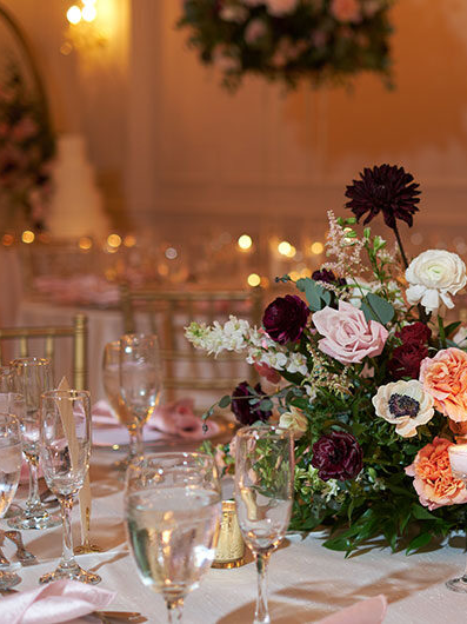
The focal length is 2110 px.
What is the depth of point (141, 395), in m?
2.92
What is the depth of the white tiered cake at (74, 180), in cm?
737.6
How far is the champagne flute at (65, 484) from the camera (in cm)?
243.6
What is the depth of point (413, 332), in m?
2.53
